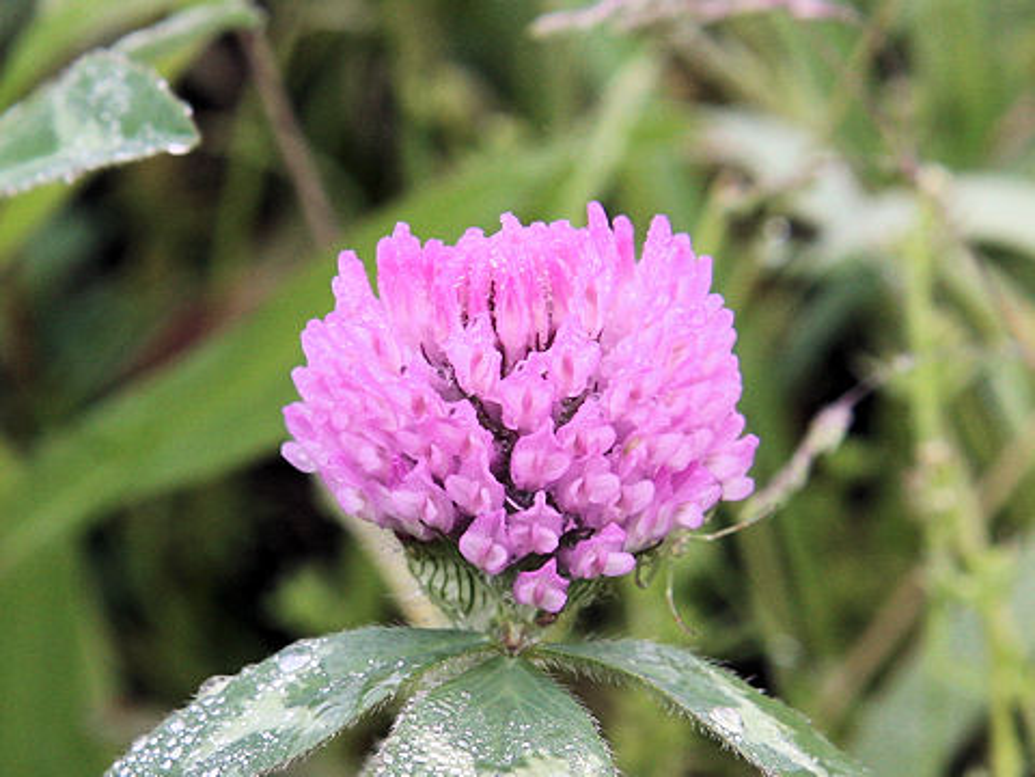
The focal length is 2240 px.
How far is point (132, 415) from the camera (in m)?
0.183
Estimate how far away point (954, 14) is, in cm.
21.4
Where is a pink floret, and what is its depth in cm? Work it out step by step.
Pixel: (529, 398)
Edges: (296, 385), (736, 402)
Size in the image = sqrt((736 - 296)**2 + (402 - 385)**2) = 440 px
True size ~ 2.3 cm
Distance = focal length * true size / size in the image = 2240 * 2.3 / 440 = 11.7 cm
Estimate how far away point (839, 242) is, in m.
0.199
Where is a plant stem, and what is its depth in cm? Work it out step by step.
Pixel: (290, 139)
Edges: (249, 33), (328, 244)
Size in the image = sqrt((328 - 249)**2 + (244 - 33)**2) = 225 px
True size ~ 1.9 cm
Distance = focal length * true size / size in the image = 2240 * 1.9 / 225 = 18.9 cm
